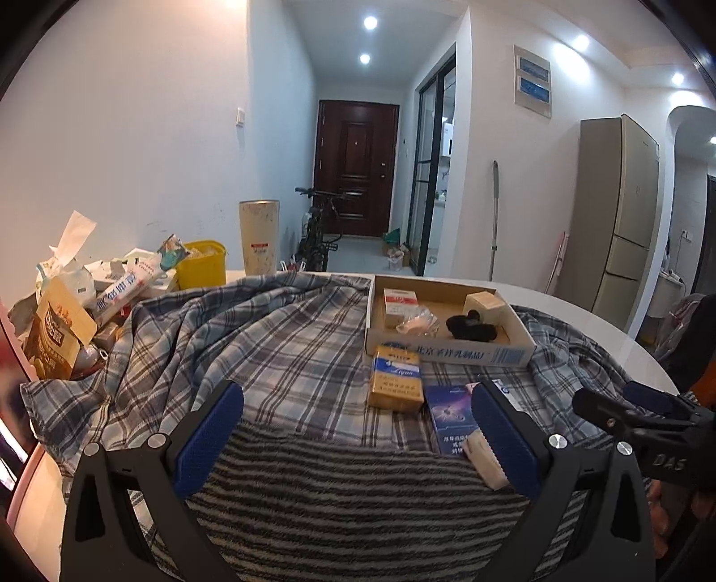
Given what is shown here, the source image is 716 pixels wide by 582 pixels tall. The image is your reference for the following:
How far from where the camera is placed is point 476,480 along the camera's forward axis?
158 millimetres

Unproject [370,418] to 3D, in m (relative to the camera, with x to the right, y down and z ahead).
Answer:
(0.012, 0.111, 0.249)

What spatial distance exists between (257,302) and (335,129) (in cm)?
410.1

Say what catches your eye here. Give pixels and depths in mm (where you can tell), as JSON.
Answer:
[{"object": "dark-and-pale striped knit cloth", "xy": [358, 501], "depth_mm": 141}, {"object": "red-and-white packet", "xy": [400, 304]}]

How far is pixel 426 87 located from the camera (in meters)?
2.340

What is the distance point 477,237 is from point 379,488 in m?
1.704

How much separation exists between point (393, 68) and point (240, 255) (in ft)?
9.907

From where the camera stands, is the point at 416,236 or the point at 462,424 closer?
the point at 462,424

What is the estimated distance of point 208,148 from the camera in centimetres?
86.7

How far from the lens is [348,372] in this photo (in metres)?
0.317

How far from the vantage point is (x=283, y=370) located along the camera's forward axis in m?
0.308

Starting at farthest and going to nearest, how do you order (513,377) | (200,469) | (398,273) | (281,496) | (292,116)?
(398,273), (292,116), (513,377), (281,496), (200,469)

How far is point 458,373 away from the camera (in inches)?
12.86

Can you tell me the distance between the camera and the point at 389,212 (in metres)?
4.136

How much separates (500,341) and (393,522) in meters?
0.340

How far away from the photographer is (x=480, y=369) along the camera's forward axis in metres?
0.336

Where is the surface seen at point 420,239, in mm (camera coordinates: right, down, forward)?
(660, -659, 2775)

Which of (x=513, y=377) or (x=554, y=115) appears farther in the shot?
(x=554, y=115)
